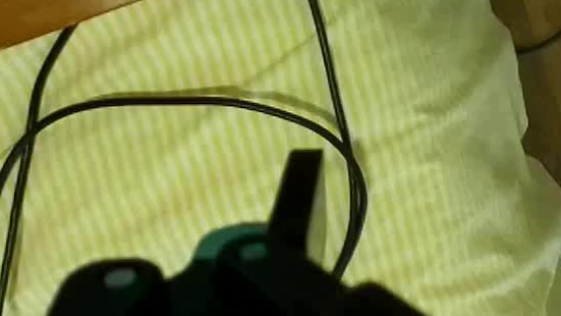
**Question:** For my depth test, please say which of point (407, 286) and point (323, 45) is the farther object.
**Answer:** point (407, 286)

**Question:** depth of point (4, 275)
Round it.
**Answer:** 0.47m

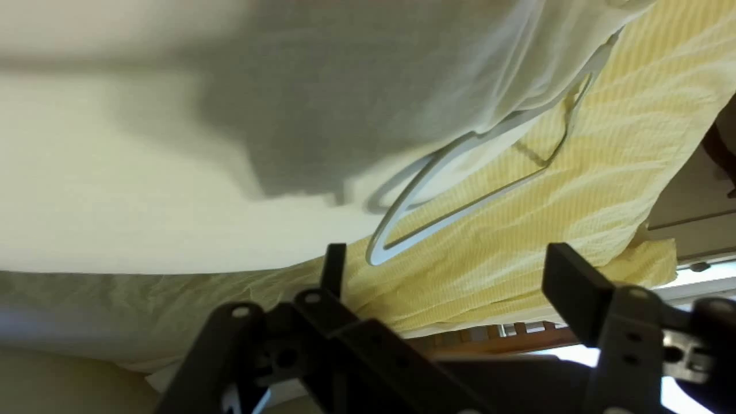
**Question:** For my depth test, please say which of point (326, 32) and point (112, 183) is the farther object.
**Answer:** point (112, 183)

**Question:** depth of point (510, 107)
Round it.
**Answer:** 0.21m

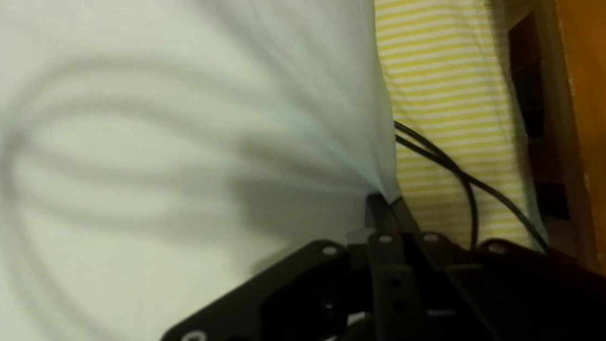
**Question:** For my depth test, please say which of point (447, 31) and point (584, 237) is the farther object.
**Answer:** point (447, 31)

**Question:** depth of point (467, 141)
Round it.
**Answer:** 0.31m

